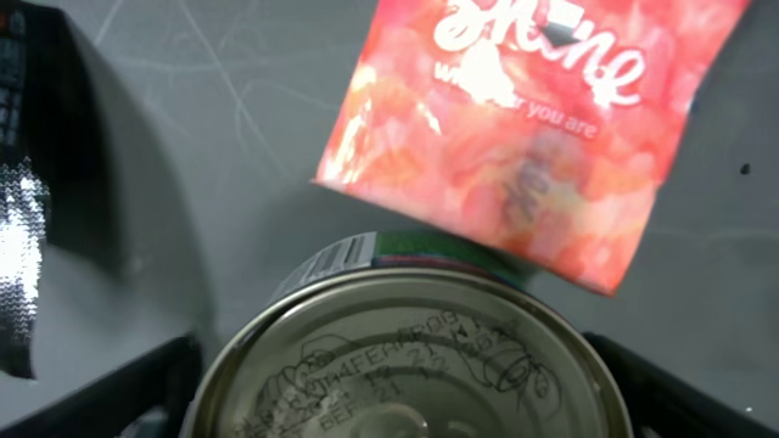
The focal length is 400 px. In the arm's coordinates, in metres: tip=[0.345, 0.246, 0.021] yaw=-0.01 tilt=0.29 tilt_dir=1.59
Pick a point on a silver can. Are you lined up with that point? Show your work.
Silver can: pixel (404, 348)
Spot straight below the gripper: (386, 359)
Error right in the picture ≈ 0.004 m
Error up in the picture ≈ 0.018 m
Picture right, in the arm's axes = (cos(yaw), sin(yaw)) = (cos(-0.01), sin(-0.01)) = (1.000, -0.010)
Picture up, in the arm's axes = (-sin(yaw), cos(yaw)) = (0.010, 1.000)
Move = error right × picture right + error up × picture up = 0.004 × (1.000, -0.010) + 0.018 × (0.010, 1.000) = (0.004, 0.018) m
New position = tip + move = (0.345, 0.246) + (0.004, 0.018) = (0.349, 0.264) m
Length of the move = √(0.004² + 0.018²) = 0.018 m
Lined up (within 0.02 m)? 0.018 < 0.02, so yes
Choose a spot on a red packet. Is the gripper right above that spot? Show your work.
Red packet: pixel (506, 132)
Spot straight below the gripper: (386, 359)
Error right in the picture ≈ 0.017 m
Error up in the picture ≈ 0.053 m
Picture right, in the arm's axes = (cos(yaw), sin(yaw)) = (cos(-0.01), sin(-0.01)) = (1.000, -0.010)
Picture up, in the arm's axes = (-sin(yaw), cos(yaw)) = (0.010, 1.000)
Move = error right × picture right + error up × picture up = 0.017 × (1.000, -0.010) + 0.053 × (0.010, 1.000) = (0.018, 0.053) m
New position = tip + move = (0.345, 0.246) + (0.018, 0.053) = (0.363, 0.299) m
Length of the move = √(0.018² + 0.053²) = 0.056 m
Lined up (within 0.02 m)? 0.056 ≥ 0.02, so no
